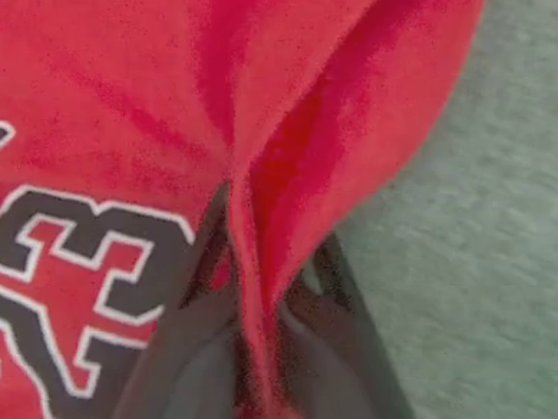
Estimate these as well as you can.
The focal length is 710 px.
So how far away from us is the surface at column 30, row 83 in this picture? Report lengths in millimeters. 110 millimeters
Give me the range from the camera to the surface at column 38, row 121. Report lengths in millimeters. 112 millimeters
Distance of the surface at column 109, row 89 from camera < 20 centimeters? yes
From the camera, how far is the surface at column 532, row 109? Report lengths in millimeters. 87 millimeters
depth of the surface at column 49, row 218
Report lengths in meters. 0.110 meters
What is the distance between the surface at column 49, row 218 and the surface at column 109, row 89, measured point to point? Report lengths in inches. 0.9 inches
